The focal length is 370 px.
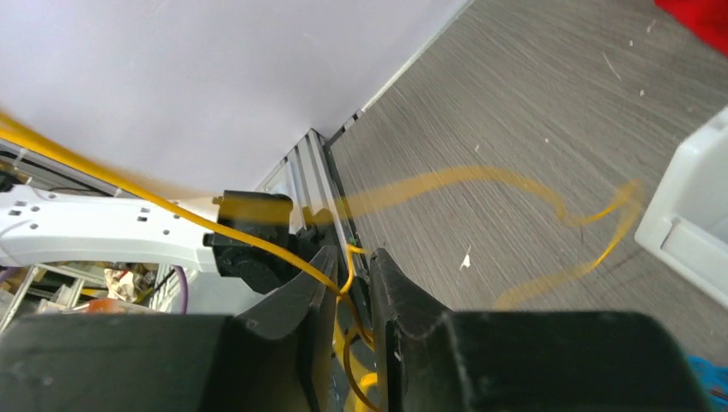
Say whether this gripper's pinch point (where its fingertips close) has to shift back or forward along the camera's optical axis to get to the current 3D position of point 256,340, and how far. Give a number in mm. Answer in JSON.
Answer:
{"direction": "back", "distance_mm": 107}

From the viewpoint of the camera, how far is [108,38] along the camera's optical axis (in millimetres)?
502

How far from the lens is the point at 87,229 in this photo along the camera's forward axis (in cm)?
32.9

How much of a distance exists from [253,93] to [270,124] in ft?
0.197

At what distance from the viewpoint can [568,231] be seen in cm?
27.6

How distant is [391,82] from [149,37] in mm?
348

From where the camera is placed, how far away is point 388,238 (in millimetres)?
410

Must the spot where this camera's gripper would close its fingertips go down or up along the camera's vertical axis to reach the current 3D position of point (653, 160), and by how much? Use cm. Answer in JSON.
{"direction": "up", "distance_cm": 5.3}

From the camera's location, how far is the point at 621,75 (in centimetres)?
29.9

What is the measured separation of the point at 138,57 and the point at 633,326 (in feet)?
2.105

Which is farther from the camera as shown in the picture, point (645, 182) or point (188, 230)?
point (188, 230)

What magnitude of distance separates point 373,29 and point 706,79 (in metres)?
0.432

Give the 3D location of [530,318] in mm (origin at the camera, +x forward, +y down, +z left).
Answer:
(34, 10, -16)

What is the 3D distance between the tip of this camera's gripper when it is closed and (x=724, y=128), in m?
0.183

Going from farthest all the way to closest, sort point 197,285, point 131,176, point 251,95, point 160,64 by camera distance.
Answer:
point 197,285
point 131,176
point 251,95
point 160,64

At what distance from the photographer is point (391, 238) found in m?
0.405

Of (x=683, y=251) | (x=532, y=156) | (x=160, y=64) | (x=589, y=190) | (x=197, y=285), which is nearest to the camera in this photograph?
(x=683, y=251)

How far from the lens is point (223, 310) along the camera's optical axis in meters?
0.599

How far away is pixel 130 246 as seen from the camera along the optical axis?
1.112ft

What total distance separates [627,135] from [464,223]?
144 mm

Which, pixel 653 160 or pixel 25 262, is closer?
pixel 653 160

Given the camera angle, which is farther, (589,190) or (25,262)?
(25,262)

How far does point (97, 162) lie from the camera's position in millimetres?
613

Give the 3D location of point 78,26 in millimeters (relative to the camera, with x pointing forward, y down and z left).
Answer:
(485, -244, 371)

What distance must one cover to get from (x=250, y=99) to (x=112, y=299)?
16.09 inches

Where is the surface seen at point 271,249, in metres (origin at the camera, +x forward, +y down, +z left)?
(0.343, 0.036, 0.081)

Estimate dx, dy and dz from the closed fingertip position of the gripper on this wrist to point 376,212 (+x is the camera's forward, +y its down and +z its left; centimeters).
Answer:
(29.3, -1.6, -2.3)
